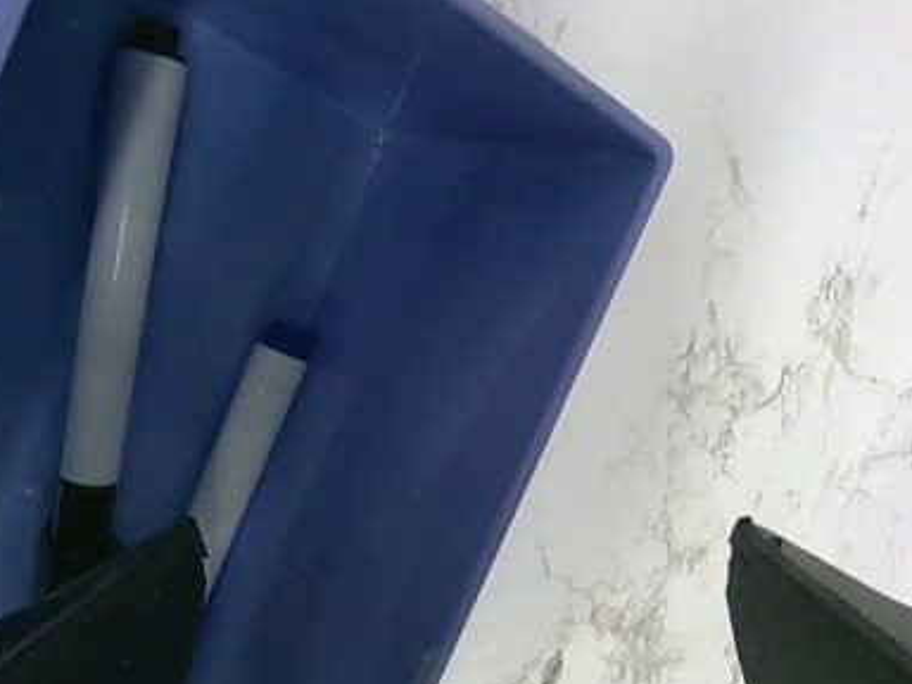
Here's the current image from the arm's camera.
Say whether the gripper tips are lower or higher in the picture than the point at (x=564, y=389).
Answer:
Lower
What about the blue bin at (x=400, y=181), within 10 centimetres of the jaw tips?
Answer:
Yes
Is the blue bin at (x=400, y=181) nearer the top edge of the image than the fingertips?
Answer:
Yes
